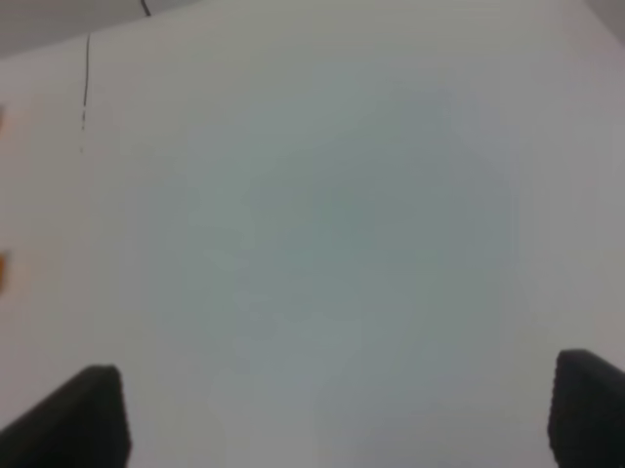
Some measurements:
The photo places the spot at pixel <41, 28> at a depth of 66.3 cm.
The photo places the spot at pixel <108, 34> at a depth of 65.3 cm.
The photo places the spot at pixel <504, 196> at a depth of 46.8 cm.
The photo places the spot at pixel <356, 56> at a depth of 59.6 cm.
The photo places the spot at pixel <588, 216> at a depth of 45.7 cm.
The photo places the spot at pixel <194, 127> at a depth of 54.6 cm.
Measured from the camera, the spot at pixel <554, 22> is 61.2 cm away.
